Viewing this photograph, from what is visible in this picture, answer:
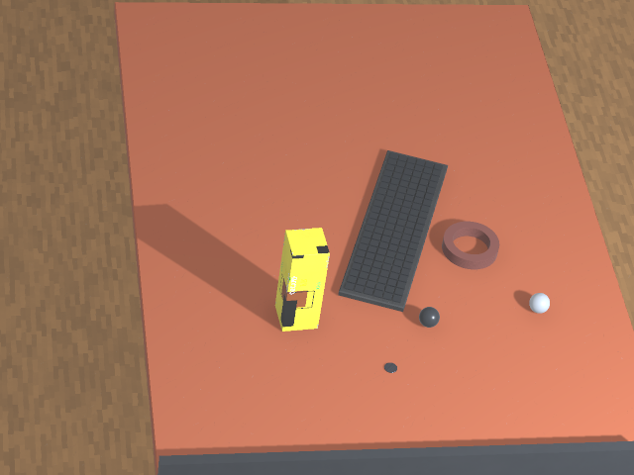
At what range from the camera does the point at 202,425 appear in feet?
11.716

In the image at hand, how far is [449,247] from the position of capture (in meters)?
3.932

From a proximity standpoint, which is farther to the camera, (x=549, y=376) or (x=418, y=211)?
(x=418, y=211)

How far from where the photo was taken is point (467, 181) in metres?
4.113

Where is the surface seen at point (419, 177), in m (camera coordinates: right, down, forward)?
(0.211, -0.123, 4.081)

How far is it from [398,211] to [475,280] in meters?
0.223

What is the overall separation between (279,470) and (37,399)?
1.237 m

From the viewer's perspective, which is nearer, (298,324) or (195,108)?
(298,324)

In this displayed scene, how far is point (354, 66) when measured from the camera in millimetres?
4340

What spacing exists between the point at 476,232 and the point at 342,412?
55.8 cm

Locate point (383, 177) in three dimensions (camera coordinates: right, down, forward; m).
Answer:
(0.137, -0.123, 4.069)

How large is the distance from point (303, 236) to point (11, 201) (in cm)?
144.6

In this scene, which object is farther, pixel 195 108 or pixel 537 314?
pixel 195 108

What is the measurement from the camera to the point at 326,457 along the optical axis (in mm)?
3357

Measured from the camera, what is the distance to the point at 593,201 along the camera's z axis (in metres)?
5.132

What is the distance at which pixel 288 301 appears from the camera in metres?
3.698

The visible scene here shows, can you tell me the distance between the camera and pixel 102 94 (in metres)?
5.221
